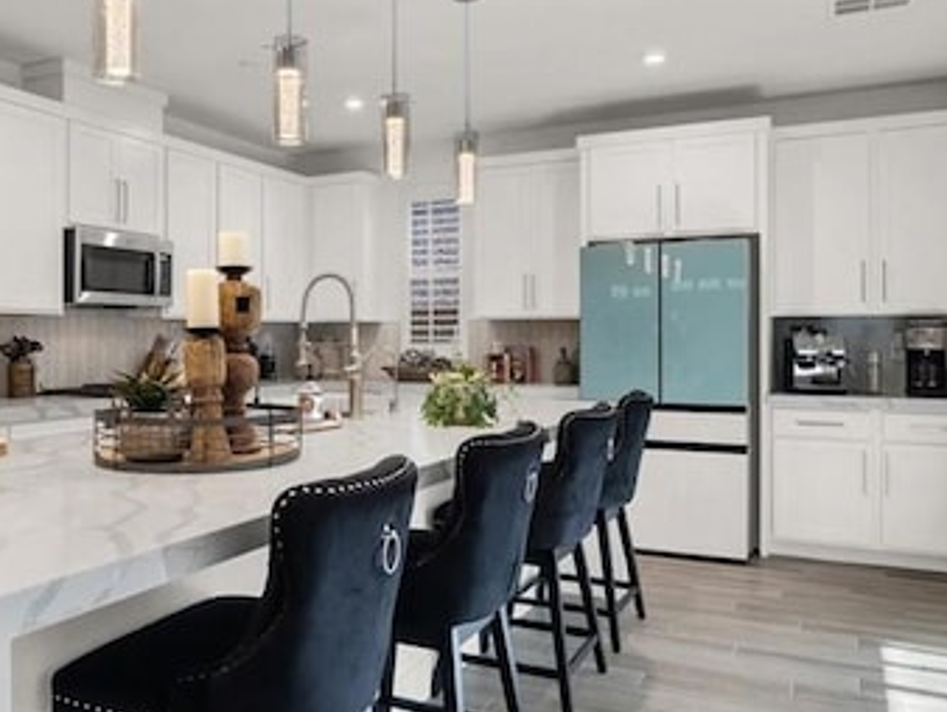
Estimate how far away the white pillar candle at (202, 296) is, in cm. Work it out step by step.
Edge pixels: (203, 268), (202, 330)
Real size ≈ 14.0 cm
Size in the image = sqrt((203 - 202)^2 + (330 - 268)^2) = 62 px
Focal length ≈ 920 px
Distance from the camera = focal length * real size / size in the image = 920 * 14.0 / 62 = 207.7 cm
